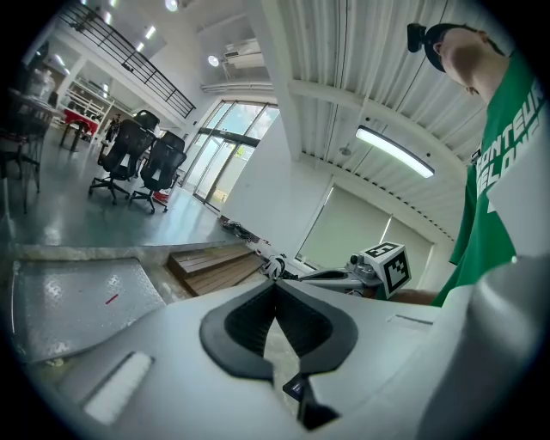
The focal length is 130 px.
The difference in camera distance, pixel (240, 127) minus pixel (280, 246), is one hundred eight centimetres.
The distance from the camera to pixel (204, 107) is four hundred fifty-five centimetres.
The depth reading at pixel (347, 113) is one hundred forty-one centimetres.
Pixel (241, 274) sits one hundred eighty-six centimetres from the camera.
